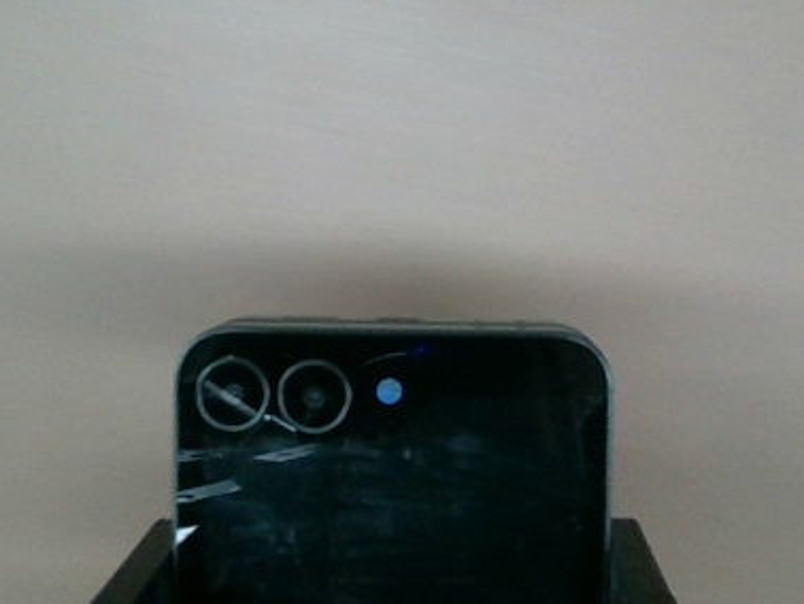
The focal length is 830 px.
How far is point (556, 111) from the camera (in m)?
0.243
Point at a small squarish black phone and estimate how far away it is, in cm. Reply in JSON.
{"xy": [394, 517], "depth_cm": 13.2}
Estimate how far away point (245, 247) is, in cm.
24.3
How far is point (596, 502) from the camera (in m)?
0.134
